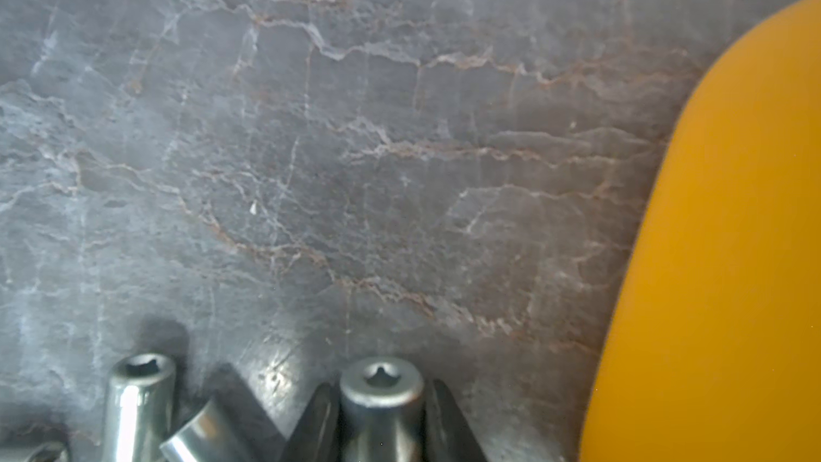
Operator question: is the thin socket @ (139, 402) on the right of the gripper? (Y/N)

N

